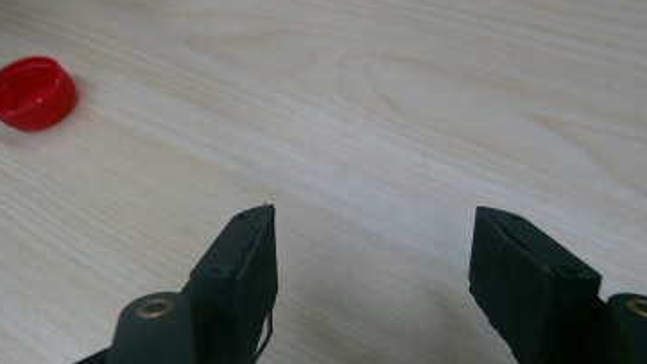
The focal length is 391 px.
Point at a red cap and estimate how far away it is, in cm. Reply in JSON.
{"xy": [29, 92], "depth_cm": 17.1}
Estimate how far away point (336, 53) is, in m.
0.172
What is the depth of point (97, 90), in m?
0.172
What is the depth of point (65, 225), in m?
0.140
